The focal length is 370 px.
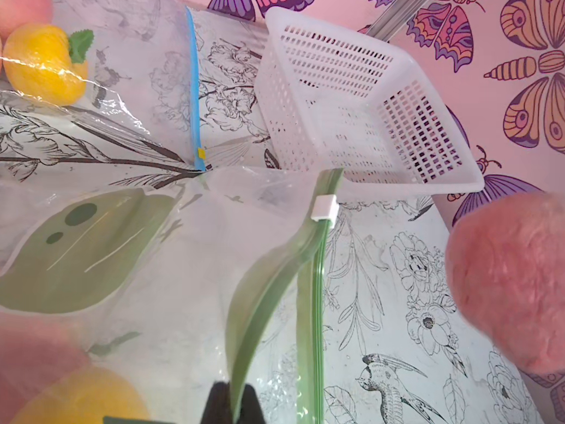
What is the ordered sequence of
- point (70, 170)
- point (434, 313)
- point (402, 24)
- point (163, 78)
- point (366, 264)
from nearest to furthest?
point (70, 170), point (163, 78), point (366, 264), point (434, 313), point (402, 24)

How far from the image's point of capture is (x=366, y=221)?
0.575 m

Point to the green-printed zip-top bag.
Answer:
(91, 249)

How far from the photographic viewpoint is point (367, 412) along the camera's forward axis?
1.400 feet

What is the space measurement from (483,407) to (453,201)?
333 millimetres

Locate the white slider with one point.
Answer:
(324, 209)

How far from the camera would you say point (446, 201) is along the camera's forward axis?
2.455 ft

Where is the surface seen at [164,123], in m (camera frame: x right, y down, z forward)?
(-0.143, -0.101, 0.424)

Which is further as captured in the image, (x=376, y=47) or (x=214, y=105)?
(x=376, y=47)

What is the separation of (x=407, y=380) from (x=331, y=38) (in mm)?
451

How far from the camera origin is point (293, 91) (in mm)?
428

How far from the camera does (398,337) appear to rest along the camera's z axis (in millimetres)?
506

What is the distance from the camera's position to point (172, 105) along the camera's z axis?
44.3 cm

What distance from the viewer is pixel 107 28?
43.0 centimetres

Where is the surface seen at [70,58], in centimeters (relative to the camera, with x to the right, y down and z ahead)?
(-19.6, -13.3, 31.2)

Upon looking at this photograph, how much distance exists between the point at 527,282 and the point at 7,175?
1.212 feet

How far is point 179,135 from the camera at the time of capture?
16.92 inches

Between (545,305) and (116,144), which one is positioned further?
(116,144)

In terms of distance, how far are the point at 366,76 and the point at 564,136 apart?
30.5 cm
